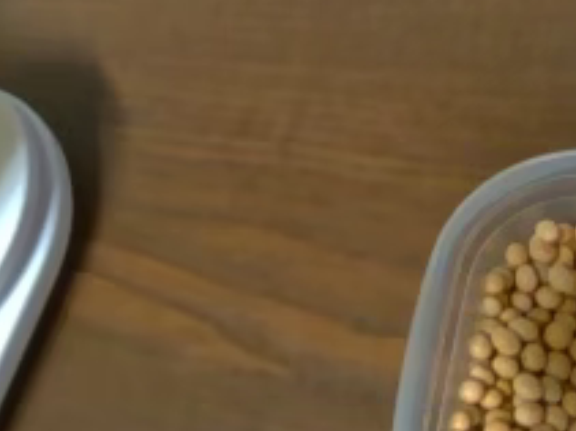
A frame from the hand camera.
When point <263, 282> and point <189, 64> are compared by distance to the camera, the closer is point <263, 282>.
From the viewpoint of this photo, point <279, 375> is 31.1 cm away.
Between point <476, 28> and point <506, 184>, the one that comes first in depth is point <506, 184>.
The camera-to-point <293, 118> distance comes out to 36.1 cm.
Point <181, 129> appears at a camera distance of 37.3 cm.
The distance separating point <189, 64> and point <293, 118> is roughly 6.2 cm.
